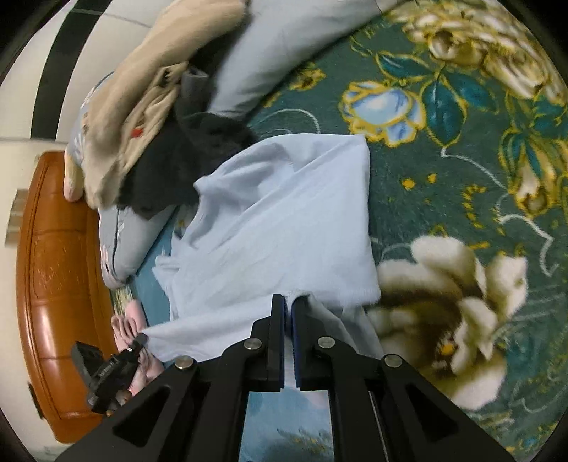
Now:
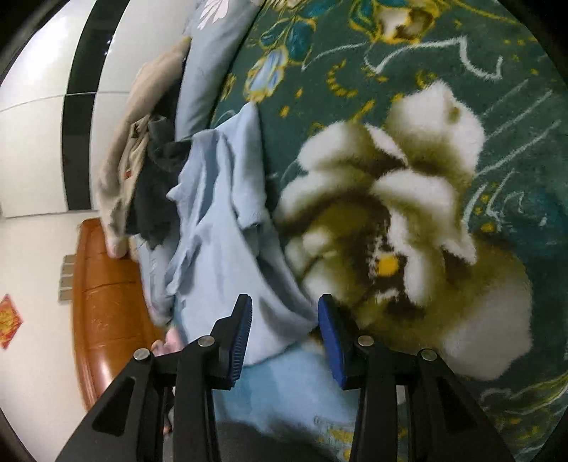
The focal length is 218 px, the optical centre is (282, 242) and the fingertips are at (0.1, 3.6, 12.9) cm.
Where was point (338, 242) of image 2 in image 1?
[421, 326]
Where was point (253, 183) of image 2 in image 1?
[365, 244]
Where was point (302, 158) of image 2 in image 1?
[415, 248]
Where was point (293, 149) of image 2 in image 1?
[407, 232]
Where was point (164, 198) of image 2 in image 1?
[183, 180]
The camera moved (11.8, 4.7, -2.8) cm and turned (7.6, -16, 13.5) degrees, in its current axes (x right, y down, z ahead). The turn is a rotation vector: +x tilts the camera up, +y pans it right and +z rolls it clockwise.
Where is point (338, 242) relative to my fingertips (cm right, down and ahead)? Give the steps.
In image 1: (421, 326)
Lens distortion: too large to triangulate
Depth by eye ≈ 11.5 cm
Right of the camera = (x - centre x) * depth / focal length = (338 - 282) * 11.5 / 218 = 3.0 cm
Down from the camera = (y - centre y) * depth / focal length = (242 - 242) * 11.5 / 218 = 0.0 cm
From the fingertips = (right, down, depth) - fingertips = (3.0, 0.0, 11.5) - (0.1, 3.6, 12.9) = (2.9, -3.6, -1.4) cm
Would closing now pinch that exact spot? no
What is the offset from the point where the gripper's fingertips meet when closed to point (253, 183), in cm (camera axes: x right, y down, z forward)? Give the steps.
In image 1: (365, 244)
Lens distortion: small
Without the rotation = (365, 244) rotated by (-7.6, 16, -13.5) degrees = (447, 245)
Parallax in x = 447 - 253 = 194 px
Pixels from centre = 447 - 282 = 165 px
Depth = (focal length * move right - pixels from centre * move ahead) / parallax = (218 * 11.8 - 165 * (-2.8)) / 194 = (2572.4 - (-462)) / 194 = 3034.4 / 194 = 15.6 cm
Right of the camera ≈ -2.1 cm
Down from the camera ≈ -4.4 cm
From the fingertips = (right, down, depth) - fingertips = (-2.1, -4.4, 15.6) - (0.1, 3.6, 12.9) = (-2.2, -8.0, 2.7) cm
Would closing now pinch that exact spot? no
